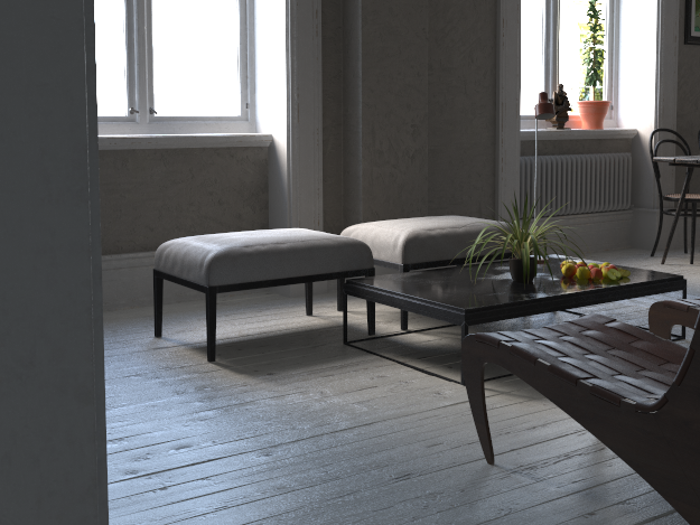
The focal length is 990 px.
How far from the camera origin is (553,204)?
682 centimetres

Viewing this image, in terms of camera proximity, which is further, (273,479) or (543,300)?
(543,300)

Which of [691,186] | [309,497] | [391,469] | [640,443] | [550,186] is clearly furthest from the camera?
[691,186]

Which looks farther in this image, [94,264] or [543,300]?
[543,300]

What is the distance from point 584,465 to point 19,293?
76.0 inches

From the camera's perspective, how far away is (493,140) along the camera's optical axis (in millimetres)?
6307

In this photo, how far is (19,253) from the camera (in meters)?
1.47

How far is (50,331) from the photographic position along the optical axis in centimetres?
151

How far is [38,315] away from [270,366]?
2.65m

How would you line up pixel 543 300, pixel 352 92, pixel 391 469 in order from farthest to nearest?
pixel 352 92
pixel 543 300
pixel 391 469

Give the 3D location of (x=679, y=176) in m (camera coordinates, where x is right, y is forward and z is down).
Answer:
(2.50, 7.36, -0.65)

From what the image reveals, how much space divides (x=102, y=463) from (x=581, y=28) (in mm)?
11401

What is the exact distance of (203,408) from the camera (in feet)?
11.7

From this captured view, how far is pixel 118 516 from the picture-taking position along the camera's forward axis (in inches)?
104

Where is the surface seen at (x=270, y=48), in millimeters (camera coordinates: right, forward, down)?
(-445, 5557, -1201)

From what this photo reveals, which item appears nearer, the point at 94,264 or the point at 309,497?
the point at 94,264

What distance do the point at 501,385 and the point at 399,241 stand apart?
3.79 feet

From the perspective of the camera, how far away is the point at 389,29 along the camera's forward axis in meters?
5.53

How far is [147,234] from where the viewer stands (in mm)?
5361

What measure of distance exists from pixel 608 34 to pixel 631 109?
1.96 feet

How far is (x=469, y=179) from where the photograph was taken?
624cm

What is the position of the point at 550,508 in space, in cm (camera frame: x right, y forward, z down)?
(53, 261, 64)

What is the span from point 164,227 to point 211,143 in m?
0.52
